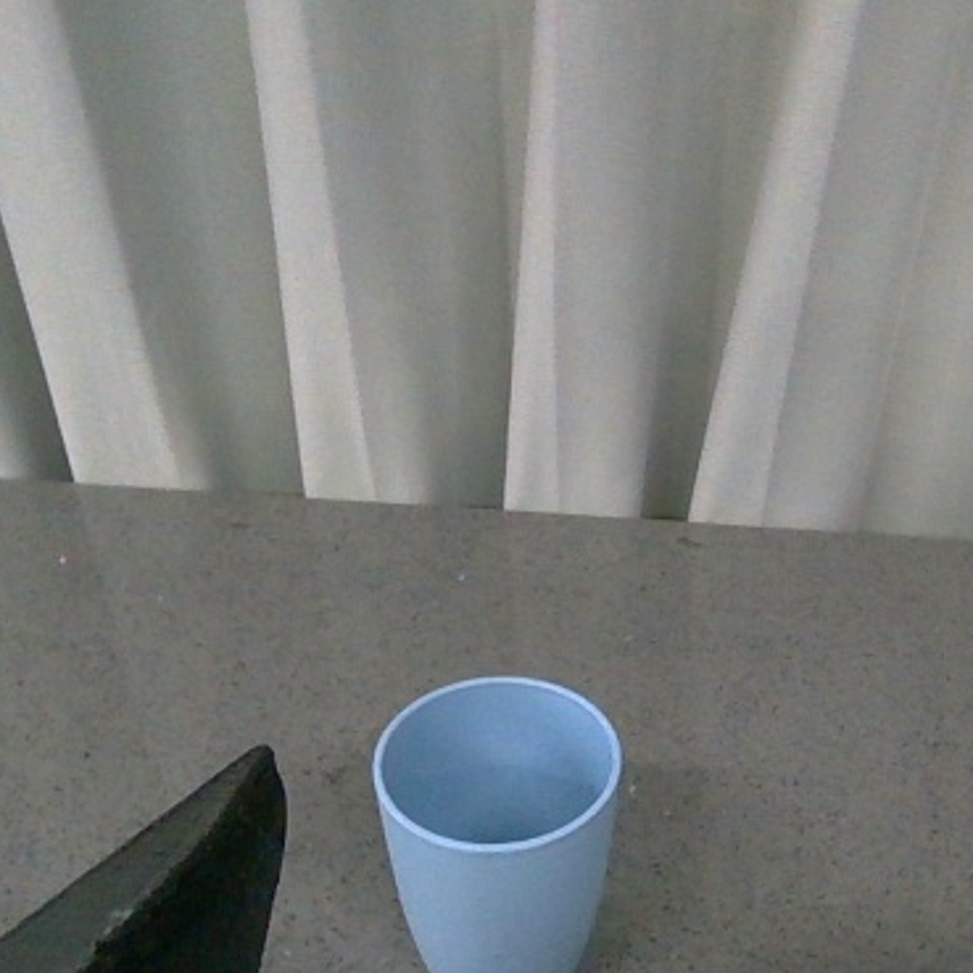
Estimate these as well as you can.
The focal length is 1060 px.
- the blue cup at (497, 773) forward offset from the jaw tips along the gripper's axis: 22 cm
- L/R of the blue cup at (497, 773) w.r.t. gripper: left
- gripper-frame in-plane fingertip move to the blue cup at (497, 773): left by 5 cm / down by 19 cm
